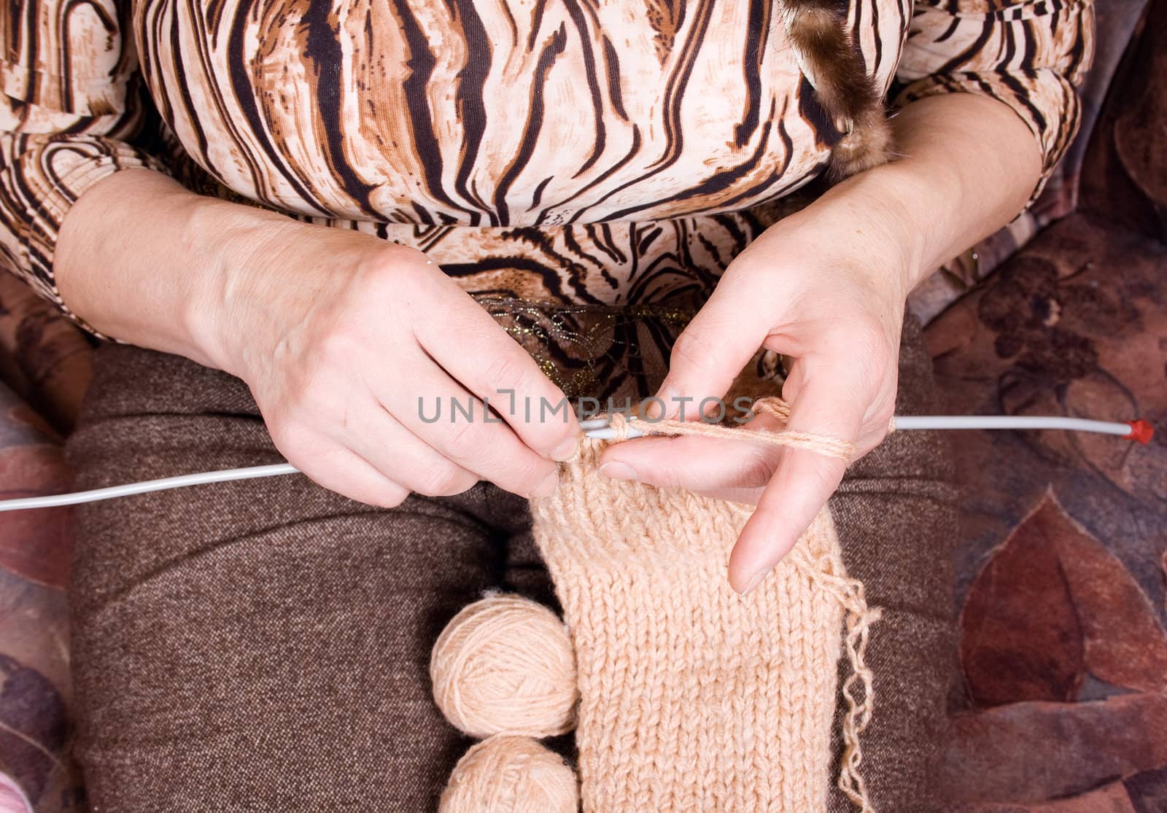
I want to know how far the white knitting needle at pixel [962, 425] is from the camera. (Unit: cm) 39.6 centimeters.
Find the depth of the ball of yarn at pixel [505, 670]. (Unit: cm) 37.8 centimeters.
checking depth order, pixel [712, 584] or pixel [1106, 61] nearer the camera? Pixel [712, 584].
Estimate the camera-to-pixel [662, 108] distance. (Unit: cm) 34.6 centimeters.
